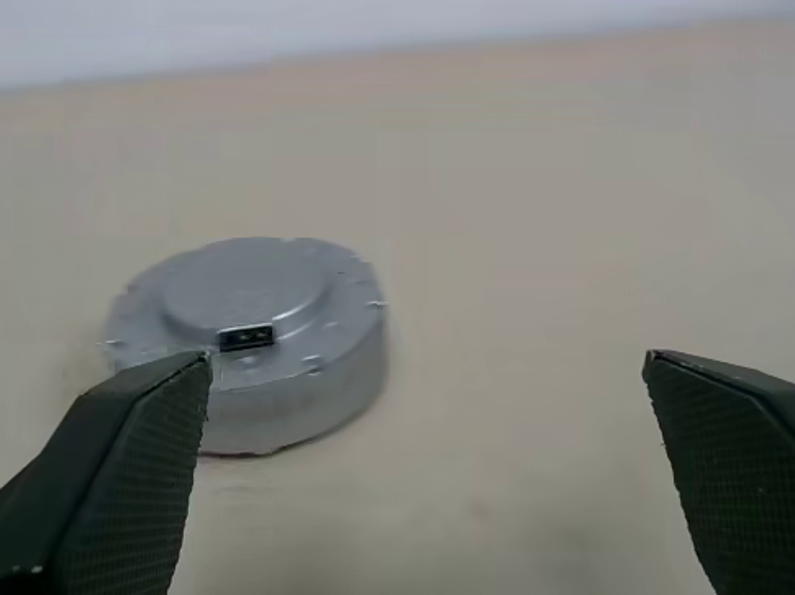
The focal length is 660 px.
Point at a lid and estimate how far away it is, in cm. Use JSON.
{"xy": [245, 290], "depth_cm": 19.7}
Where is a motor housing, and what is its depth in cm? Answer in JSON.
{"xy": [294, 397], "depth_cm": 18.0}
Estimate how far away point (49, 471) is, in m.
0.063
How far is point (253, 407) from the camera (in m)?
0.176
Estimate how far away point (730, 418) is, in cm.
7.8
